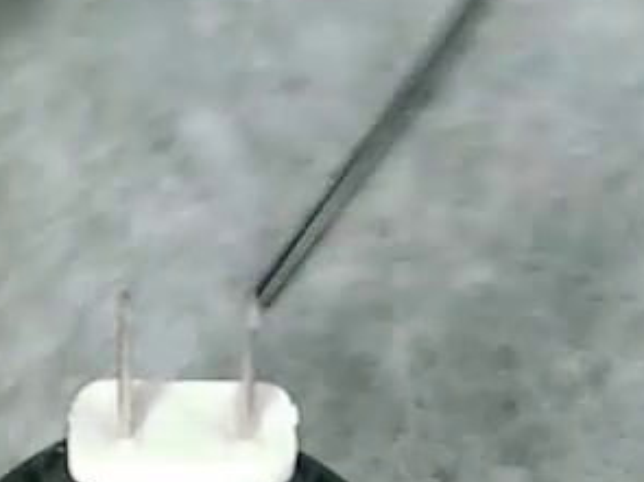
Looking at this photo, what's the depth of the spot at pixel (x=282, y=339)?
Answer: 16.9 cm.
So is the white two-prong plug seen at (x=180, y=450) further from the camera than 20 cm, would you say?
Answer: No.
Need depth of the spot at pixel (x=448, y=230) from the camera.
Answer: 17.3 cm.
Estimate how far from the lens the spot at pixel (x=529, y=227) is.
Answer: 17.8 cm.
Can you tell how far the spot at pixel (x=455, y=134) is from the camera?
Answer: 17.0 cm.
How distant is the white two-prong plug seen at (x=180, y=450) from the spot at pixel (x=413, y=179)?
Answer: 7.7 cm.
